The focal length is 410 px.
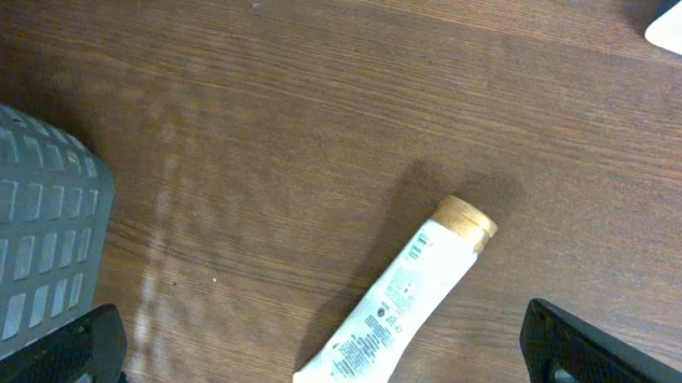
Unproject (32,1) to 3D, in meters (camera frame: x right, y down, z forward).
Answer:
(-0.297, -0.183, 0.371)

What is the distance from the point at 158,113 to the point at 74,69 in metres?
0.095

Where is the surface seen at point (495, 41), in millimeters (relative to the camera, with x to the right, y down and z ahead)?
(138, -134, 363)

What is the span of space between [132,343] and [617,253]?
432 millimetres

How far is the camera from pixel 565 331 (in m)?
0.083

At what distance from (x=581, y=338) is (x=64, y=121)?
42.9 cm

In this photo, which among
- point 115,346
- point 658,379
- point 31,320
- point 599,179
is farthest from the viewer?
point 599,179

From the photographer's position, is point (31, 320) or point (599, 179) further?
point (599, 179)

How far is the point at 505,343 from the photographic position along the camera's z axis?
351mm

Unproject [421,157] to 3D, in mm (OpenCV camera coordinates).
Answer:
(70, -30, 359)

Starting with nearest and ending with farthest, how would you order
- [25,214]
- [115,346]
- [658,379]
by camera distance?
[658,379]
[115,346]
[25,214]

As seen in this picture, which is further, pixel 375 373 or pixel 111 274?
pixel 111 274

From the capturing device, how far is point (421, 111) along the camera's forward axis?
36.1 cm

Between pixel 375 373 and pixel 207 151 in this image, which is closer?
pixel 375 373

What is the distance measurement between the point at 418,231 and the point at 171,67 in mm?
268

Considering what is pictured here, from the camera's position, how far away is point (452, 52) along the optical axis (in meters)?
0.363

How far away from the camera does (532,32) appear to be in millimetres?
363

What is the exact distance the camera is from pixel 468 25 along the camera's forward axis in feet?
1.194

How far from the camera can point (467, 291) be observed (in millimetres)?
354

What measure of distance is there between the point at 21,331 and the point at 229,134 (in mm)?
208

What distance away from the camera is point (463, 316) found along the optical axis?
0.353 m

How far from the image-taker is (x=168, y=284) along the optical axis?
35.8 centimetres

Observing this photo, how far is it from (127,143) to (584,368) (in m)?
0.384
